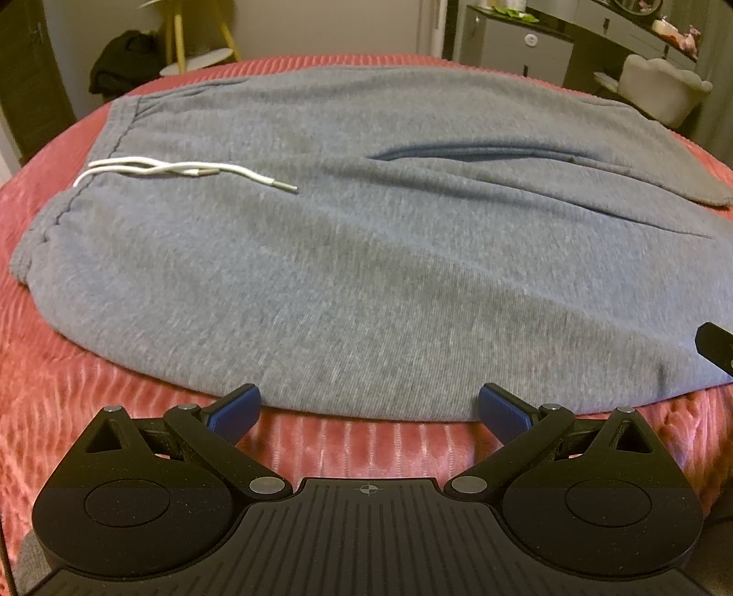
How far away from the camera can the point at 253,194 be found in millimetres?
248

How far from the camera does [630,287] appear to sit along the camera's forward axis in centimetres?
21.3

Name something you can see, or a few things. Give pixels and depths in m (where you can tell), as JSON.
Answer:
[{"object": "pink ribbed blanket", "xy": [68, 413]}, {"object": "grey pants", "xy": [366, 275], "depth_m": 0.208}]

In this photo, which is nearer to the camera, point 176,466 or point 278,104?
point 176,466

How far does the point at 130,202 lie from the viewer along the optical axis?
0.815 ft

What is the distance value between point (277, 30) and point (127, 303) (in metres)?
1.835

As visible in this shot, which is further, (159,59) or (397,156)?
(159,59)

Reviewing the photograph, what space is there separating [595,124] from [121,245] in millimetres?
566

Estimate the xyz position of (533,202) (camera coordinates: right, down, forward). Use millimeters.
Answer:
(132, -85, 248)

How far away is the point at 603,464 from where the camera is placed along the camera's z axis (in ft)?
0.191

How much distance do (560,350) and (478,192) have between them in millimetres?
137

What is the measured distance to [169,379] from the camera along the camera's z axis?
0.164 meters

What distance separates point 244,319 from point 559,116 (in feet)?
1.454

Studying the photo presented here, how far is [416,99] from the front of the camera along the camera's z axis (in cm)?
33.4

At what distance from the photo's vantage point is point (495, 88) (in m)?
0.364

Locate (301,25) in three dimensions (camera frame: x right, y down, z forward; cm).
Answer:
(-35.7, -144.2, 128.8)

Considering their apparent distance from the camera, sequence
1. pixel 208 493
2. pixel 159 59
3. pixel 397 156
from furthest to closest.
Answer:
1. pixel 159 59
2. pixel 397 156
3. pixel 208 493

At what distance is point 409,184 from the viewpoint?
254 mm
